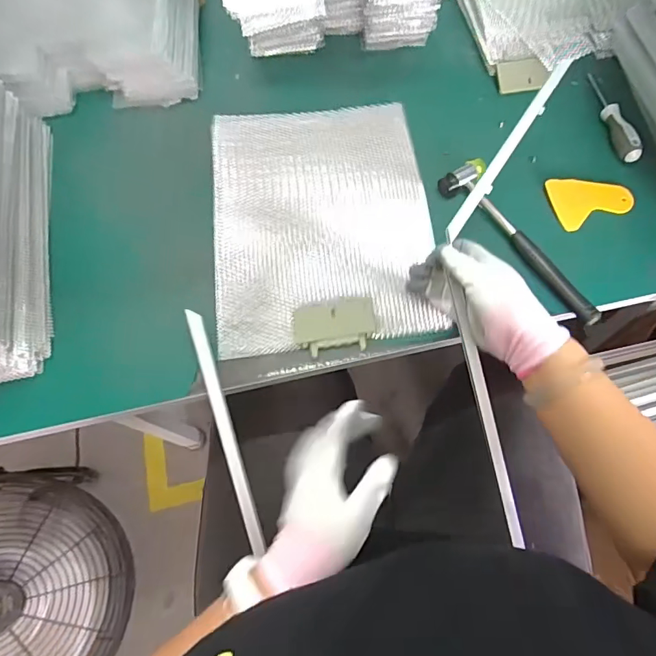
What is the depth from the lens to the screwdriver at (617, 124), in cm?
61.2
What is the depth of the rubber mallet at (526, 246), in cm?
54.3
